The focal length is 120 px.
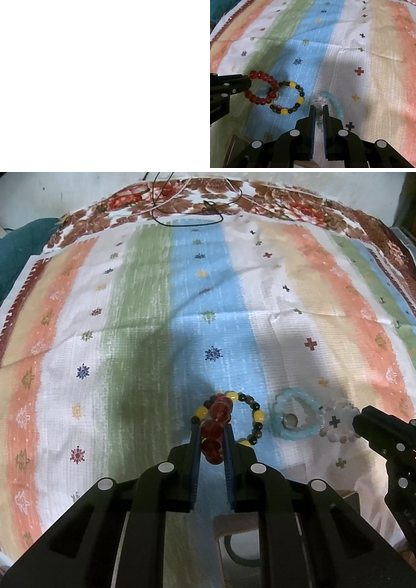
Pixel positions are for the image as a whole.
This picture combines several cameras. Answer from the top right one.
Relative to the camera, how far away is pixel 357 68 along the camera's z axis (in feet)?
0.81

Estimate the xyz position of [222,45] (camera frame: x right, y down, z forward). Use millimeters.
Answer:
(-369, -150, 378)

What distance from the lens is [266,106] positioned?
0.24m

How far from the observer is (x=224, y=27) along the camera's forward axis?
18.02 inches

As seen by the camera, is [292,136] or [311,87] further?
[311,87]

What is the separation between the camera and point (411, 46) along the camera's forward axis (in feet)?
0.85

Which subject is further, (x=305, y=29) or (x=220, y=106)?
(x=305, y=29)

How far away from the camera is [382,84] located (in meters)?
0.23

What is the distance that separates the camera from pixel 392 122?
7.44 inches

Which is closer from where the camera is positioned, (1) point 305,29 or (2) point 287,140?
(2) point 287,140

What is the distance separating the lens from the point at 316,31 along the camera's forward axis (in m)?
0.32

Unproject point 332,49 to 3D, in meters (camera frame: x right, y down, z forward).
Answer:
(0.045, -0.081, 0.283)

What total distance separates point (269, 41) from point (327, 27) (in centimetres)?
17.4

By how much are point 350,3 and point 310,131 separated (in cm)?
48.1

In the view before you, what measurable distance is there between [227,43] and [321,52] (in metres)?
0.38

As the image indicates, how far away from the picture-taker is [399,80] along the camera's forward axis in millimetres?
222

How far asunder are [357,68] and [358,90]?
1.98 inches
